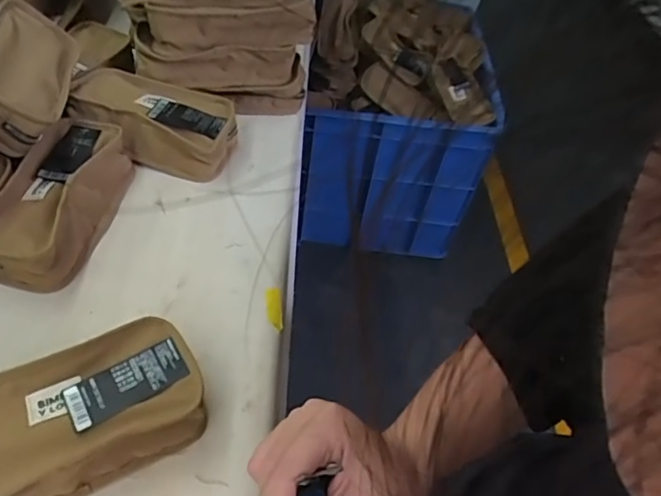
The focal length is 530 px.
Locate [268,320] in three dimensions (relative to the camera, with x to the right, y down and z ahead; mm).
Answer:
(-55, 64, 460)

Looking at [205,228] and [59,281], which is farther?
[205,228]

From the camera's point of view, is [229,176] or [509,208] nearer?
[229,176]

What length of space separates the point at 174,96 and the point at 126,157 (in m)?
0.09

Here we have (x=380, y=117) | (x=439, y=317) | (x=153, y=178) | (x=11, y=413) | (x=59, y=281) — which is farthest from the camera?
(x=439, y=317)

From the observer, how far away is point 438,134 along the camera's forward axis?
1.19 m

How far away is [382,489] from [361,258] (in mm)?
1170

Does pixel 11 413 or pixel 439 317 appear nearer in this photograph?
pixel 11 413

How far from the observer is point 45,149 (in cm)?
53.0

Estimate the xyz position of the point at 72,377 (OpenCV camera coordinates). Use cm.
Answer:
(-18.6, 9.4, 36.3)

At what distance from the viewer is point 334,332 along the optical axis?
1352 mm

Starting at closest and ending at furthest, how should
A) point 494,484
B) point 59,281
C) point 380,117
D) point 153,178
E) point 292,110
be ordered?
point 59,281
point 494,484
point 153,178
point 292,110
point 380,117

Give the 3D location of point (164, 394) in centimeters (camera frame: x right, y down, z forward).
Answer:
(-11.5, 10.2, 35.6)

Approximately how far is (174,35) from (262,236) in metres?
0.26

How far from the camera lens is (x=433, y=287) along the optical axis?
145.3cm

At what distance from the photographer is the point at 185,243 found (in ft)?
1.66

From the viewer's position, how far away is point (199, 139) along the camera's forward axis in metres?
0.54

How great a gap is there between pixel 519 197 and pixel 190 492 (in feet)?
4.30

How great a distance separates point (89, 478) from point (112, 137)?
327 millimetres

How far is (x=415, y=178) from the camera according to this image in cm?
128.8

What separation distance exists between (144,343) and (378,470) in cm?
19.5

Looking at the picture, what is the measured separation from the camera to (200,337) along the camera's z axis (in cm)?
43.7

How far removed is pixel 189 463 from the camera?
37.2 cm
